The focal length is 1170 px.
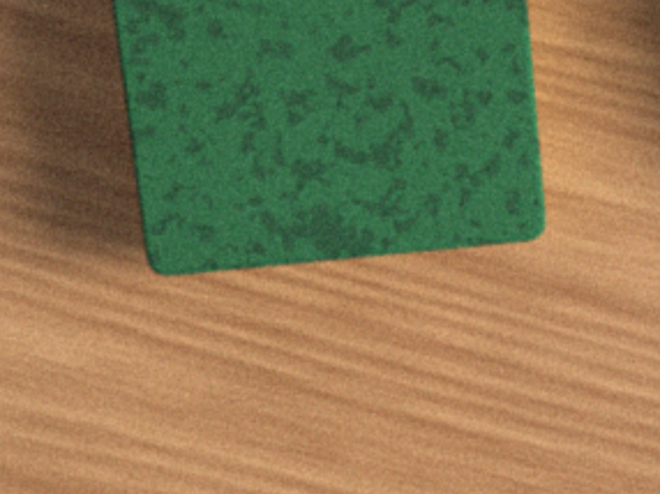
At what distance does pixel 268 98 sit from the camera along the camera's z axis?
210 millimetres

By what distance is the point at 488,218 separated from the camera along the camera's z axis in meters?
0.206

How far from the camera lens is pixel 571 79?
0.760ft

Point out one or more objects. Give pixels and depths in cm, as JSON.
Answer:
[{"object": "sponge", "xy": [319, 19], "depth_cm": 20.8}]

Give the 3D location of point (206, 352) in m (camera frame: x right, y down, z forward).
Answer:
(-0.025, 0.022, 0.245)

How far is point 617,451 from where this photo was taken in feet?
0.771

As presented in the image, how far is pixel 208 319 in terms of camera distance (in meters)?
0.244

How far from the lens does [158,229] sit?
214 mm

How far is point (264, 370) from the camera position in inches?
9.58

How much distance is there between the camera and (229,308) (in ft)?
0.799
